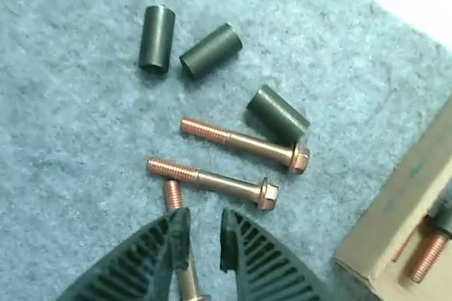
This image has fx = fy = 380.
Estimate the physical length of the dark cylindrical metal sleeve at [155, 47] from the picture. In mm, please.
38
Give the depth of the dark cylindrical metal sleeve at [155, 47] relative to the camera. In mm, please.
215
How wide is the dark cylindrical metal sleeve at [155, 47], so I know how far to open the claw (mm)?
17
